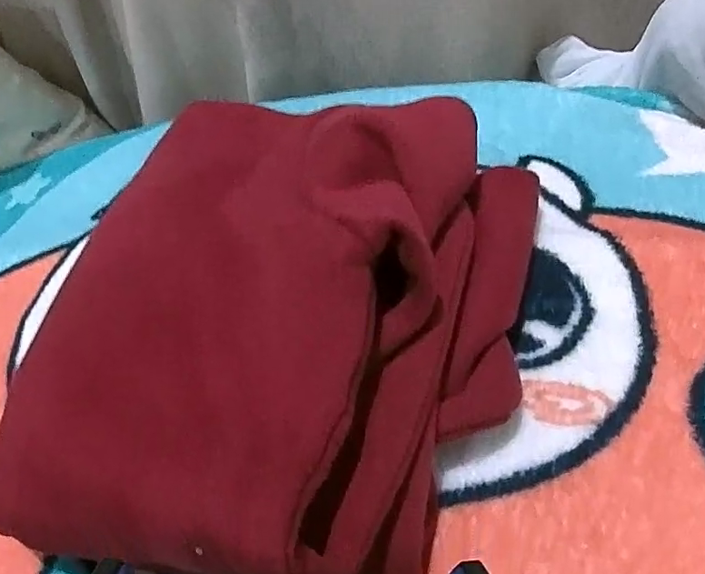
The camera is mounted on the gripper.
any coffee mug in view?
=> No, no mug in view.
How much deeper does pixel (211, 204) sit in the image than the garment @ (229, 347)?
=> 6.5 centimetres behind.
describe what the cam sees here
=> A folded dark red fabric item lies on a turquoise and orange blanket with a cartoon face print, with pale curtain-like fabric behind it.
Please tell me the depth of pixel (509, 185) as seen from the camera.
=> Roughly 25.5 centimetres.
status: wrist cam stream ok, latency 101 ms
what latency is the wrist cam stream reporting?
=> 101 ms
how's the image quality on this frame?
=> It's a bit soft and grainy, but the scene is still easy to make out.
